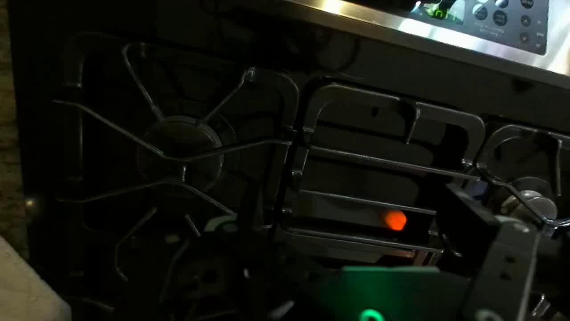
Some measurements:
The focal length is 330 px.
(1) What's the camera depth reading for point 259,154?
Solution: 37.0 centimetres
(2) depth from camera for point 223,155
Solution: 35.3 centimetres
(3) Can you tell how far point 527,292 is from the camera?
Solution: 8.1 centimetres
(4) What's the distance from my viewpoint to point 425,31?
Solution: 33.7 centimetres
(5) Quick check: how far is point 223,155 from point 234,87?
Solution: 8.1 centimetres
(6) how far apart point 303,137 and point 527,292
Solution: 28.0 centimetres
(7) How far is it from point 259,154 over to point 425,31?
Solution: 21.7 centimetres
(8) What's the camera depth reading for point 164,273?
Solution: 9.1 centimetres
